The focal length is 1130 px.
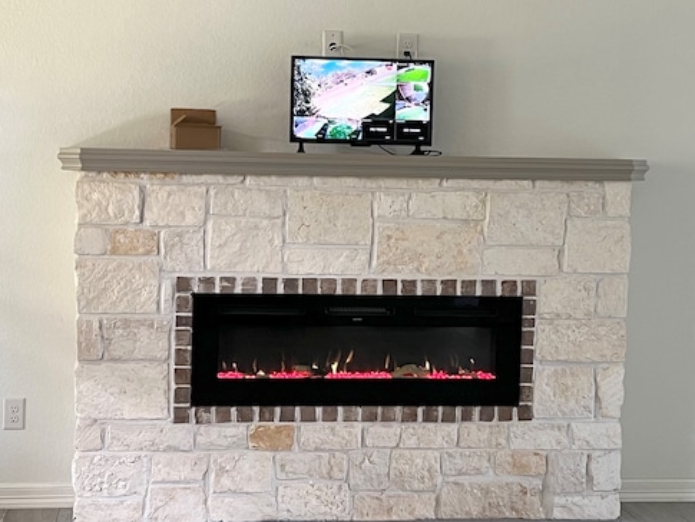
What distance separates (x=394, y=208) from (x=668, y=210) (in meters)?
1.14

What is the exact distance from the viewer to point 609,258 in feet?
13.6

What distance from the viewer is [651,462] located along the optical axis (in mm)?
4477

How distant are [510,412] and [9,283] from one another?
6.24ft

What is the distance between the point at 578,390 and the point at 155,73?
195 cm

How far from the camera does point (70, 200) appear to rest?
4.16 m

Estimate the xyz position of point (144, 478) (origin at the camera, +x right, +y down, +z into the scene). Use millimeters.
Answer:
(-719, 767, 4001)

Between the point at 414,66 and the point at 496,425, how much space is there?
1342 millimetres

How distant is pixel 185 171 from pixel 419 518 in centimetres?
150

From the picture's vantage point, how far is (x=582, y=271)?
4.14 m

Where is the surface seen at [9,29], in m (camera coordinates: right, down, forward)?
(-1.22, -0.84, 4.11)

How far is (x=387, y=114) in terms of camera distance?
410 centimetres

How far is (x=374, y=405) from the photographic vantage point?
4108mm

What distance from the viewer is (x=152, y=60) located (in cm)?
416

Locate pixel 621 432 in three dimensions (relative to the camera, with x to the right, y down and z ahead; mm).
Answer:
(1044, 653, 4297)

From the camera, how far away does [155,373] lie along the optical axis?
3990 mm

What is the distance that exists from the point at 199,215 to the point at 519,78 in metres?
1.33

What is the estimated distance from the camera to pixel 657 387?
4460 mm
